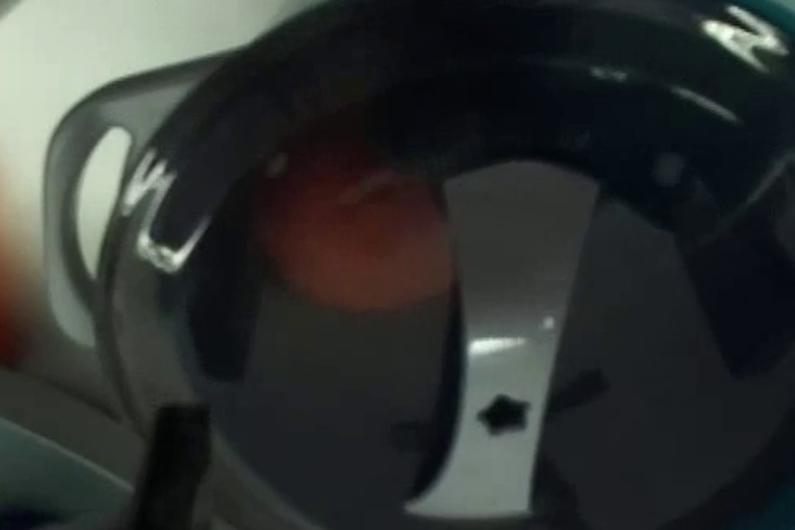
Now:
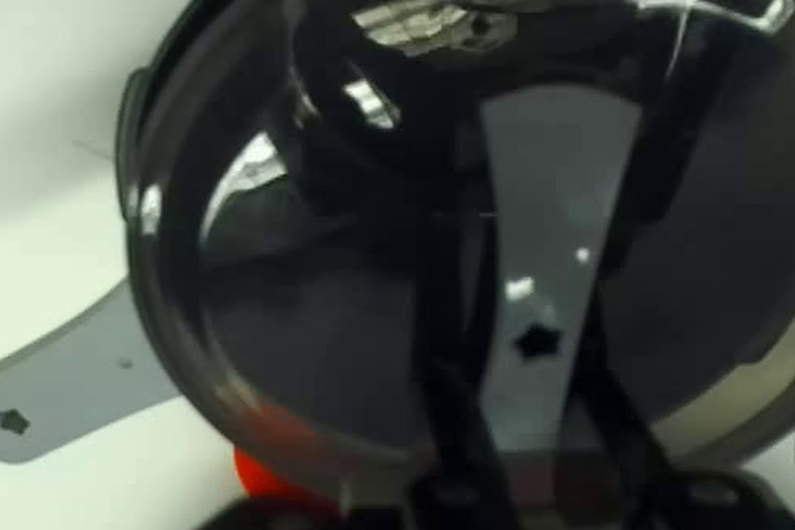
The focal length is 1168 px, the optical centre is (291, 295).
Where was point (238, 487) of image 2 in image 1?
out of view
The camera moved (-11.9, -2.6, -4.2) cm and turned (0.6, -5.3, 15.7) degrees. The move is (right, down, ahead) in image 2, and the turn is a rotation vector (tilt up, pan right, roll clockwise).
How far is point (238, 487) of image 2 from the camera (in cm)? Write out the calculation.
Match in image 1: out of view, so can't triangulate
Estimated depth ~ 37.4 cm
